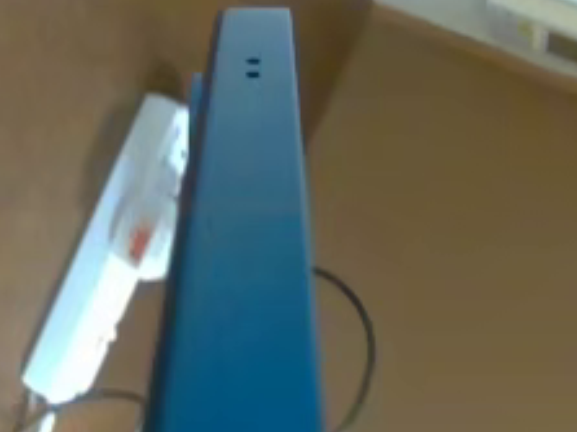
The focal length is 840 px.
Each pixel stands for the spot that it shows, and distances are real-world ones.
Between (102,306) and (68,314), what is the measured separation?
22 mm

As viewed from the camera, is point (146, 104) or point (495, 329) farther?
point (495, 329)

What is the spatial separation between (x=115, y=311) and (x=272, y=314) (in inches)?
18.40

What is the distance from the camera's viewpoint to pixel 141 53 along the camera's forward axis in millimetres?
498

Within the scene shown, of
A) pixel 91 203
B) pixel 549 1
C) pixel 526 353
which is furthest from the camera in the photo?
pixel 526 353

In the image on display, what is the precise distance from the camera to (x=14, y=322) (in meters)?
0.489

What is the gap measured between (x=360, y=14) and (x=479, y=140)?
0.180 meters

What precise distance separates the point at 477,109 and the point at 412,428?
1.102ft

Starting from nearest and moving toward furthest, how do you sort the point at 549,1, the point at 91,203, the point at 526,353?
1. the point at 91,203
2. the point at 549,1
3. the point at 526,353

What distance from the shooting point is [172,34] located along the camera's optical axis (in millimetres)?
523

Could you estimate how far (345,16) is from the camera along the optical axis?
0.838m

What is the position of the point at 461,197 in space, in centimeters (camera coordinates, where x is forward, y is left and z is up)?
(87.7, -17.8, 1.8)

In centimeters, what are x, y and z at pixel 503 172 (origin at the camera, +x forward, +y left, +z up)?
(87.1, -21.9, 4.4)

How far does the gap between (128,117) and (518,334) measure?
0.496m

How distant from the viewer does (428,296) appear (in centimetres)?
87.0

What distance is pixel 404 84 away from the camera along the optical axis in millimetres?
912

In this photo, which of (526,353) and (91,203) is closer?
(91,203)

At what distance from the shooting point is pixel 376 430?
2.838ft

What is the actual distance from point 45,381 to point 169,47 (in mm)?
226

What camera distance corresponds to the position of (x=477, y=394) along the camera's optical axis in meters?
0.844

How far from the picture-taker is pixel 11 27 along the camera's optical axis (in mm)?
381

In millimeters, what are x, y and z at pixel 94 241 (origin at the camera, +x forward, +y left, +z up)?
(526, 122, -17)

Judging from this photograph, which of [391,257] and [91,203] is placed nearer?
[91,203]
